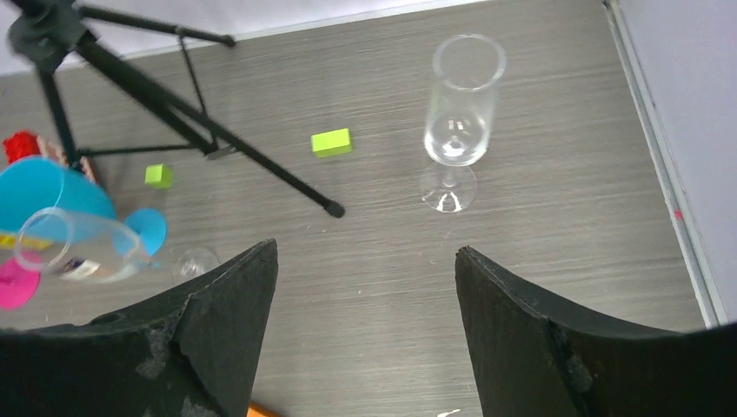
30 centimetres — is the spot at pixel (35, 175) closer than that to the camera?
no
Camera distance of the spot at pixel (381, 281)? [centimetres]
roughly 46.1 centimetres
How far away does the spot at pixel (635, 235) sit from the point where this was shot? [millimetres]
roughly 435 millimetres
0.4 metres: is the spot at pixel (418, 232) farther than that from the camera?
yes
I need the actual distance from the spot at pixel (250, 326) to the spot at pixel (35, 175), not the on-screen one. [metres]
roughly 0.434 metres
